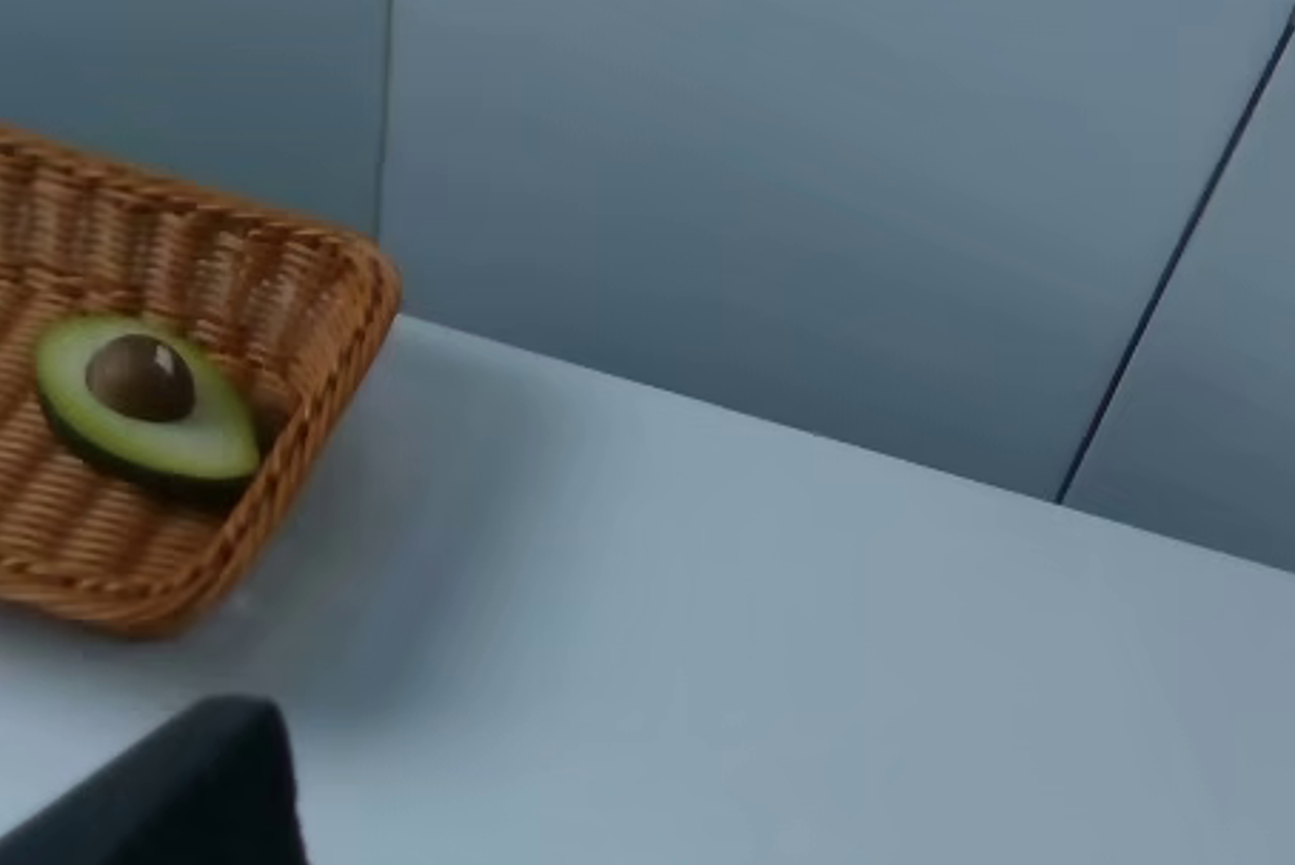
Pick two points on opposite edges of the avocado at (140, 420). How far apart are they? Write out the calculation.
Actual size ≈ 5.4 cm
Endpoints: (120, 472), (175, 335)
Size in the image = √((175 - 120)² + (472 - 335)²) = 148 px
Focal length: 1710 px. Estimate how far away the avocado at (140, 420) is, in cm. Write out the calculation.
Depth = focal length × actual size / size in the image = 1710 × 5.4 / 148 = 62.4 cm
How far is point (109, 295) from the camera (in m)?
0.712
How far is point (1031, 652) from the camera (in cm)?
72.5
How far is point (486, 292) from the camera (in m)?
0.914
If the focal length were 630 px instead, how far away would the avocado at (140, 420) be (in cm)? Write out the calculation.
Depth = focal length × actual size / size in the image = 630 × 5.4 / 148 = 23.0 cm
